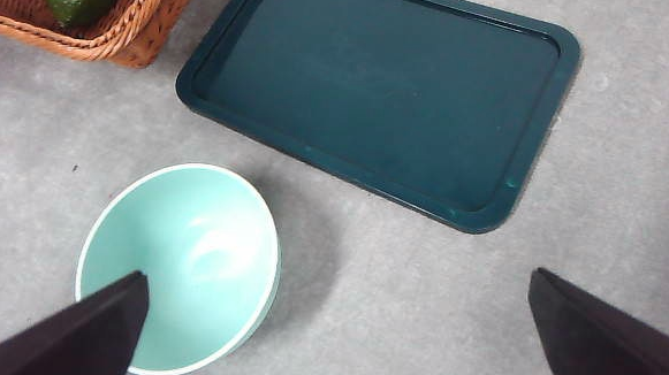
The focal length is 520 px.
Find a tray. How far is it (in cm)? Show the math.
Location: (381, 83)
Edge pixels: (227, 5), (543, 143)
Apparent span = √((543 − 227)² + (143 − 5)²) = 345 px
True span ≈ 26.8 cm
Distance = focal length × true span ÷ apparent span = 520 × 26.8 ÷ 345 = 40.4 cm
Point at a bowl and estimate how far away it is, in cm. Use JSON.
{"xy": [181, 268], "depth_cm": 34.4}
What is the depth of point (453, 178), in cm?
33.6
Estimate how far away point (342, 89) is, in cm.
38.0
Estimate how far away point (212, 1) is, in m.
0.444
